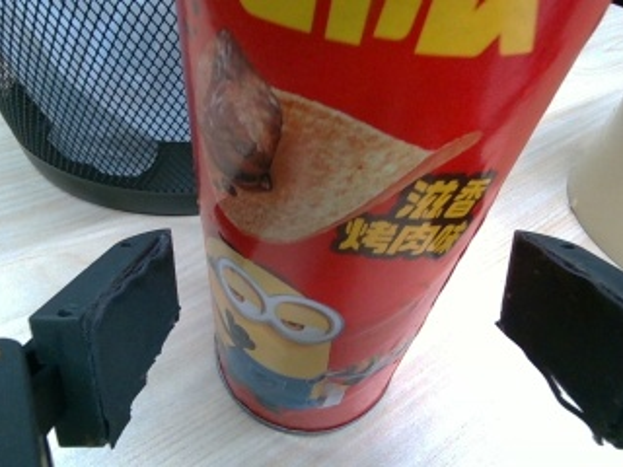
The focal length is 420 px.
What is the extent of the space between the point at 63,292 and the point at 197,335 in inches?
3.78

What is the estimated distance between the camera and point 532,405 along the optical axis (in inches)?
6.15

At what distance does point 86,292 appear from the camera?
0.228ft

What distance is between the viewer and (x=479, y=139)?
5.8 cm

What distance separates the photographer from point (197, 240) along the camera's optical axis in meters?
0.193

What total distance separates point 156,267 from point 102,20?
0.313 feet

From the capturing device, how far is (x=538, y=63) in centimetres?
4.3

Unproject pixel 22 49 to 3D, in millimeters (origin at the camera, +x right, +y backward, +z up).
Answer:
(-102, -145, 65)

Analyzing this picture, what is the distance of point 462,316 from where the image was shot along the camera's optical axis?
0.590 ft

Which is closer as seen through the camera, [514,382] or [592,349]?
[592,349]

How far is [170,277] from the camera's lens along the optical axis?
0.091 meters

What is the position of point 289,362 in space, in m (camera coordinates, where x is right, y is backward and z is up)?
(-0.006, -0.106, -0.032)

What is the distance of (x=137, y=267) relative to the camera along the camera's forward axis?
0.080 metres

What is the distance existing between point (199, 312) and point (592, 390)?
133mm

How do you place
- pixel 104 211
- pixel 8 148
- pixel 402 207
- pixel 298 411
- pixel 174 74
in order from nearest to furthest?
pixel 402 207
pixel 298 411
pixel 174 74
pixel 104 211
pixel 8 148

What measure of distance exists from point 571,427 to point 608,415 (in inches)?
3.93

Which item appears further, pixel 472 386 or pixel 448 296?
pixel 448 296
